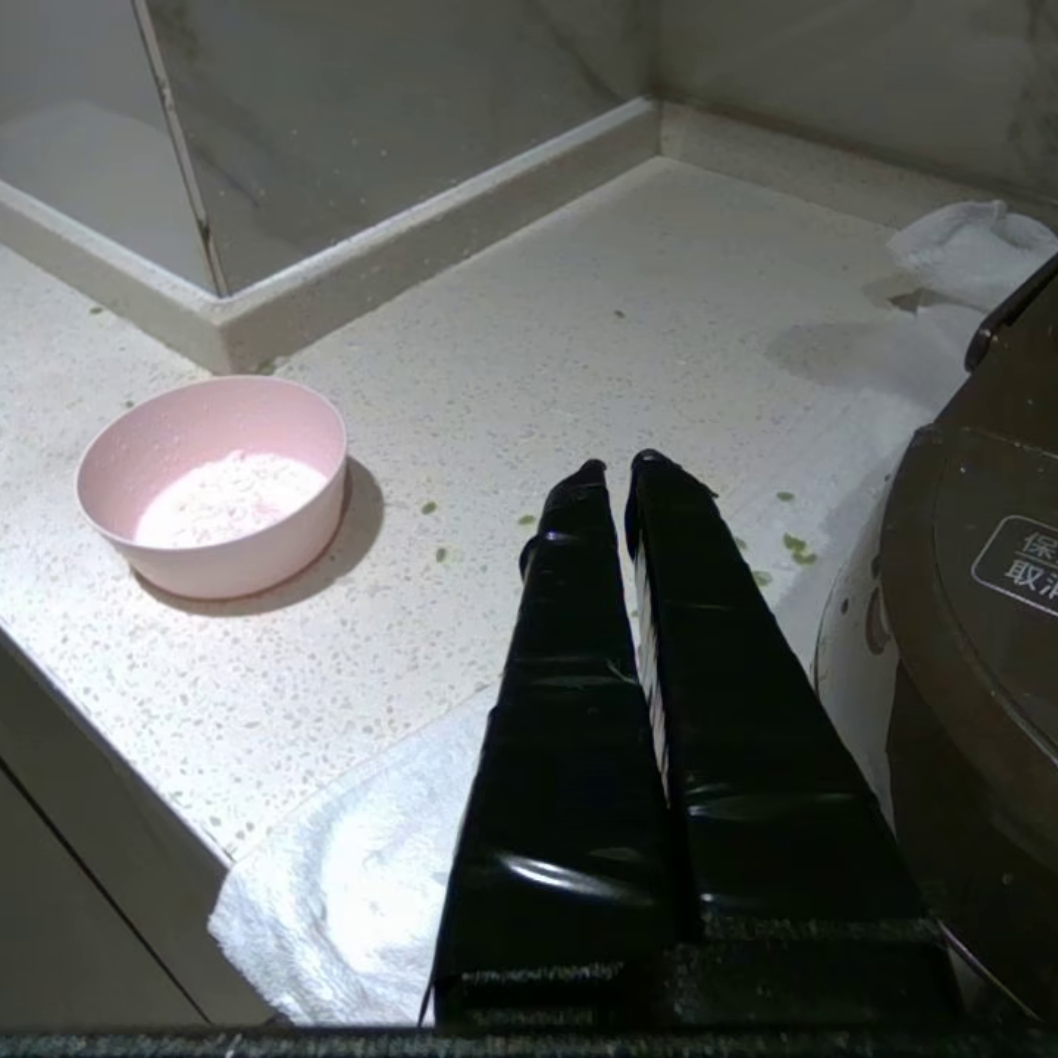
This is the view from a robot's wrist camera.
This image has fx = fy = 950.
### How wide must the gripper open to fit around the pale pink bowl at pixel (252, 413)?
12.2 centimetres

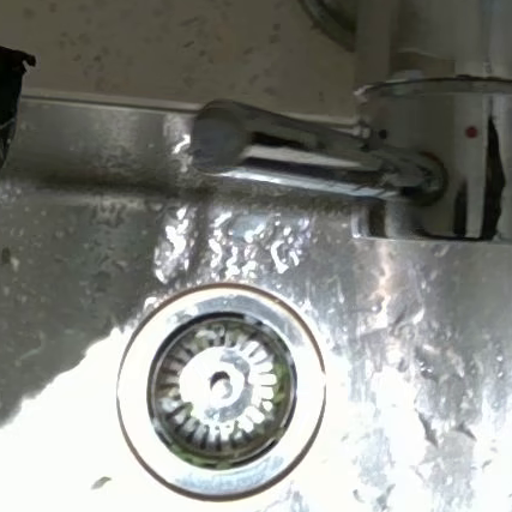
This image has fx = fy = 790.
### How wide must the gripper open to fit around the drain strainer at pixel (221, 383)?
11.4 centimetres

